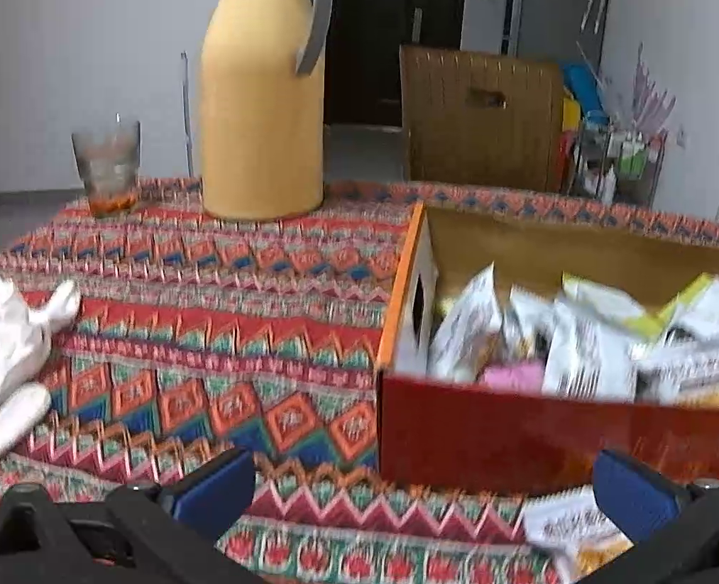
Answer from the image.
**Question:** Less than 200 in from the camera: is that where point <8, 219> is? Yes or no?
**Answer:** Yes

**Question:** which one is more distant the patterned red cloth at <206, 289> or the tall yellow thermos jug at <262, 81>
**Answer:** The tall yellow thermos jug

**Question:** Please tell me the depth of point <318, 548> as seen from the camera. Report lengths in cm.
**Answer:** 21.6 cm

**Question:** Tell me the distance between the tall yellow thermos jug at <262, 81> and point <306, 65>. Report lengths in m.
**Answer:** 0.046 m

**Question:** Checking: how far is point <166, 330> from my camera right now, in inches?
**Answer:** 14.6 in

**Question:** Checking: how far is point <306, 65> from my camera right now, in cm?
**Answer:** 49.2 cm

